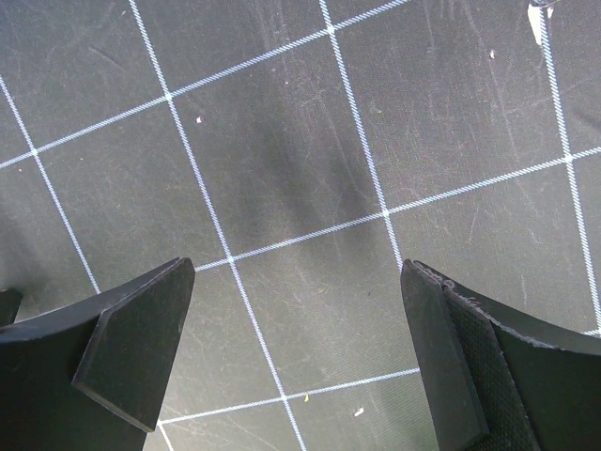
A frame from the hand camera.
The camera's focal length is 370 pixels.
### Tell me how far into the scene point (559, 258) sits, measured from the camera. (Unit: inches) Just the number.
8.5

### So how far away from us is point (305, 421) in this picture? (Unit: inches) Just the number.
10.4

### Estimate how far from the lens point (148, 421) is. (Unit: inches) Just the number.
4.3

### What's the distance from my viewpoint to point (449, 262)? (Unit: inches) Just the number.
8.9

### Point (103, 225) is how far from the camera? (Unit: inches) Just the number.
9.8

### Tell me the distance from the camera to point (451, 183). (Unit: inches) Just the number.
8.4

### Estimate the camera's range to point (570, 188). (Unit: inches) Just the number.
8.1

